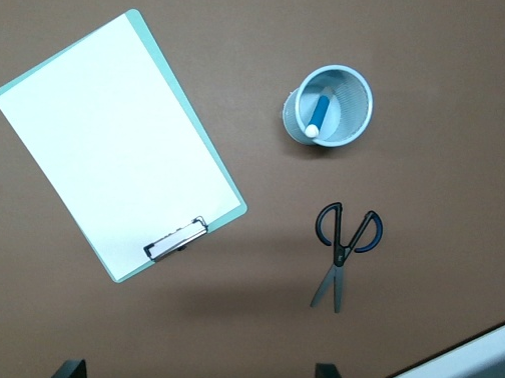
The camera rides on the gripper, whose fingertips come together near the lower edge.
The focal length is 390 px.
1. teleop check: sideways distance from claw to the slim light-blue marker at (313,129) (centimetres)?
Estimate: 10.4 cm right.
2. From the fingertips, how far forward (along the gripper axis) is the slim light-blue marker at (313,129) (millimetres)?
Estimated 277 mm.
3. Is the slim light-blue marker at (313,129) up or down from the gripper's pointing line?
Move the gripper up.
